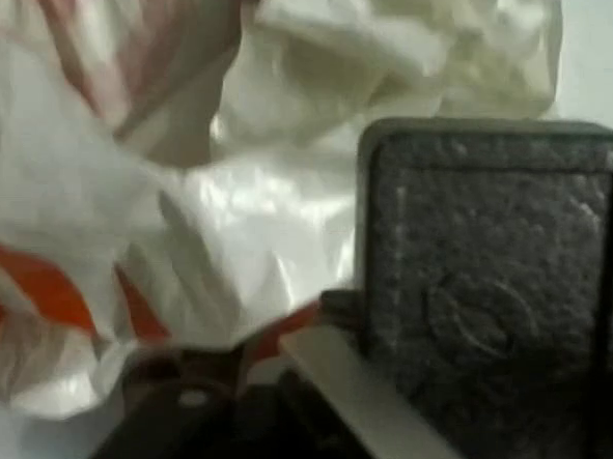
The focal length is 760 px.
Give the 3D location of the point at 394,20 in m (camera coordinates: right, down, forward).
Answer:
(0.036, -0.085, 0.306)

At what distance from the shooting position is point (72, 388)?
0.375 metres

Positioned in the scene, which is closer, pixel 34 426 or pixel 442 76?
pixel 442 76

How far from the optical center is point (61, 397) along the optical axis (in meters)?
0.377

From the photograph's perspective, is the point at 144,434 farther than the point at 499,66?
No

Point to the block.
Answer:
[507,230]

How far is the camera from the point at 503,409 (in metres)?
0.126

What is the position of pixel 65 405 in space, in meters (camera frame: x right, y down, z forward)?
(-0.119, 0.087, 0.382)

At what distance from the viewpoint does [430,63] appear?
0.314 meters

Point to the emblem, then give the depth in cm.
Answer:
(481, 315), 12.3 cm

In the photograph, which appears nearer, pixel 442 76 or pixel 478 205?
pixel 478 205

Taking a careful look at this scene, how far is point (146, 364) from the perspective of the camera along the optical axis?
0.411 meters

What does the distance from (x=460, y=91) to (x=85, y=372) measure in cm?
21.8

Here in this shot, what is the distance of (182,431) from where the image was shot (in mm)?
106

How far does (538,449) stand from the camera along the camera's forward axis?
5.05 inches

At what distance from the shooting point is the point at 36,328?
14.25 inches

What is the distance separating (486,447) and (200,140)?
25.6cm

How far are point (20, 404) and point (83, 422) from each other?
0.347 feet
